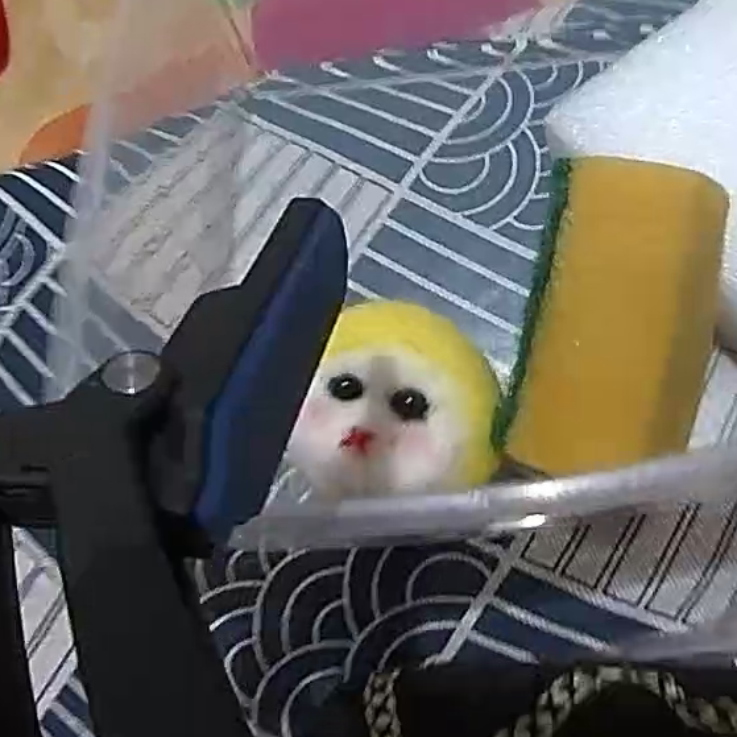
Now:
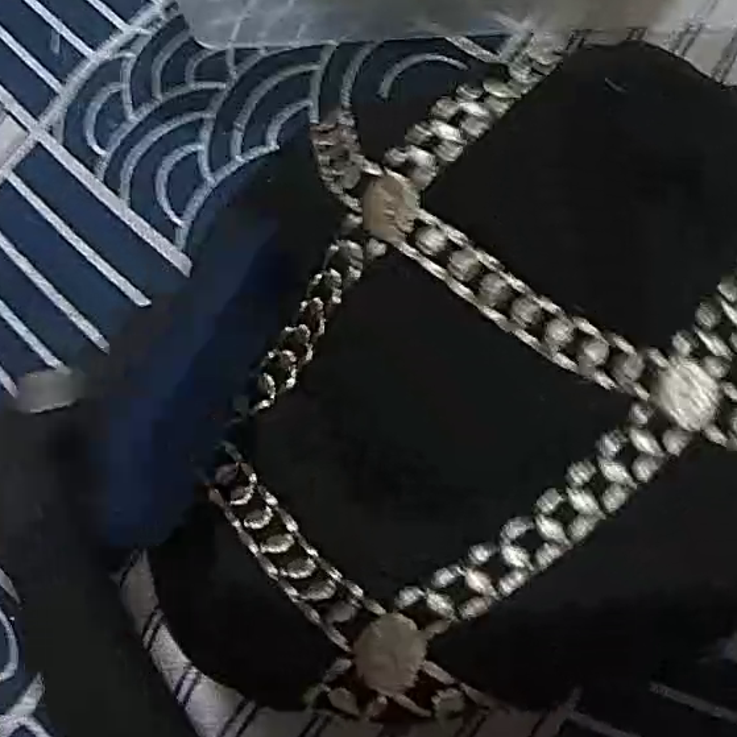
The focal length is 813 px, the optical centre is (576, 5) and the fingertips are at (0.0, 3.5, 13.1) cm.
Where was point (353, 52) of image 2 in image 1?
[376, 554]
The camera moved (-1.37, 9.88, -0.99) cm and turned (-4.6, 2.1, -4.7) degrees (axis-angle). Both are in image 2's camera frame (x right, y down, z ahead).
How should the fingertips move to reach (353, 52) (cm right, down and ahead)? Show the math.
Same point in image 1: (376, 554)
Lens distortion: too large to triangulate
Depth by eye: about 16.8 cm
Right of the camera = (x - centre x) * depth / focal length = (353 - 576) * 16.8 / 813 = -4.6 cm
Down from the camera = (y - centre y) * depth / focal length = (52 - 5) * 16.8 / 813 = 1.0 cm
Offset = (right, down, depth) - fingertips = (-4.6, 1.0, 16.8) - (0.0, 3.5, 13.1) = (-4.6, -2.5, 3.7) cm
Between the fingers? no
